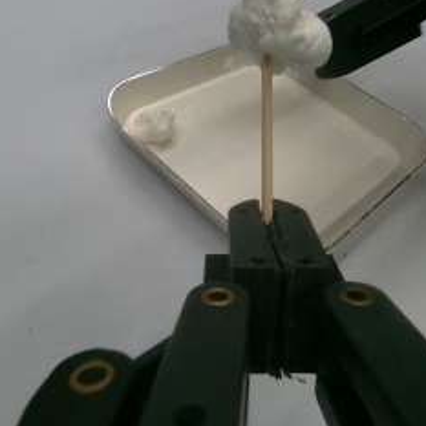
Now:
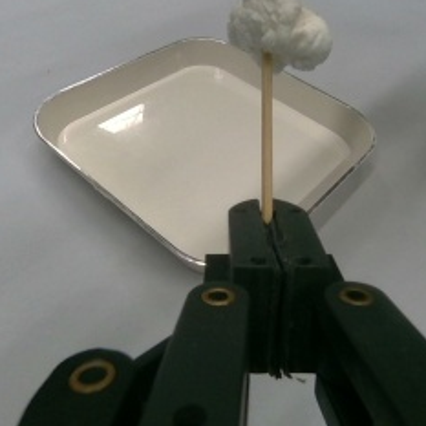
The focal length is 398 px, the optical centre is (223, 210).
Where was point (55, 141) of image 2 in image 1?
[125, 123]
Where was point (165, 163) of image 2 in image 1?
[226, 154]
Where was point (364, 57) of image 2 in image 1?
[418, 72]
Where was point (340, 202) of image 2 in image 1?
[393, 207]
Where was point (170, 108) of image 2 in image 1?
[231, 104]
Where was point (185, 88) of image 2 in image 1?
[245, 86]
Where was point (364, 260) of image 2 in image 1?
[415, 264]
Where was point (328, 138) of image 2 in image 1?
[381, 145]
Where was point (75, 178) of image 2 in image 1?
[141, 160]
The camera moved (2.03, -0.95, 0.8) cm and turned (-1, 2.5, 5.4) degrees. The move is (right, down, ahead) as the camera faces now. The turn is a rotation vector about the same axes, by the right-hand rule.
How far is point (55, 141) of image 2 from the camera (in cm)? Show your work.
Same point in image 1: (125, 123)
Lens distortion: small
With the camera's turn undone = (125, 123) rotated by (1, -2.5, -5.4) degrees = (98, 125)
Parallax in x = 98 - 55 = 43 px
Pixels from centre = 98 - 223 = -125 px
Depth = (focal length × move right - pixels from centre × move ahead) / parallax = (398 × 2.03 - (-125) × 0.8) / 43 = (807.94 - (-100)) / 43 = 907.94 / 43 = 21.1 cm
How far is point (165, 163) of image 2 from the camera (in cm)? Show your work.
Same point in image 1: (226, 154)
Lens distortion: small
With the camera's turn undone = (226, 154) rotated by (1, -2.5, -5.4) degrees = (203, 148)
Parallax in x = 203 - 165 = 38 px
Pixels from centre = 203 - 223 = -20 px
Depth = (focal length × move right - pixels from centre × move ahead) / parallax = (398 × 2.03 - (-20) × 0.8) / 38 = (807.94 - (-16)) / 38 = 823.94 / 38 = 21.7 cm
